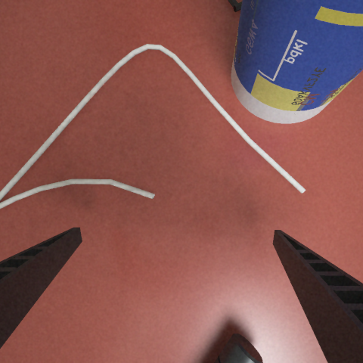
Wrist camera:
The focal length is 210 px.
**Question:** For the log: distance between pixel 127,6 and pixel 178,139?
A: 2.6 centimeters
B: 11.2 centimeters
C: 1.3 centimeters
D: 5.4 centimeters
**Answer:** B

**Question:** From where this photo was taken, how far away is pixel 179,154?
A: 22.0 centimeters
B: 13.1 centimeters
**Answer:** B

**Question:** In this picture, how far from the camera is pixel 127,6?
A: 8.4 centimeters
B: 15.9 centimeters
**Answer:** B

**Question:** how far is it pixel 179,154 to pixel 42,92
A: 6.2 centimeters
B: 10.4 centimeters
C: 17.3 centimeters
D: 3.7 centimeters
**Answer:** B

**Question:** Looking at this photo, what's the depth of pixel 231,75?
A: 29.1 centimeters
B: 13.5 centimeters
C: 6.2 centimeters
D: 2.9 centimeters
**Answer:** B

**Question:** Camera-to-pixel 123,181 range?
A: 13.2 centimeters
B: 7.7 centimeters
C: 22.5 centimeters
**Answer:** A

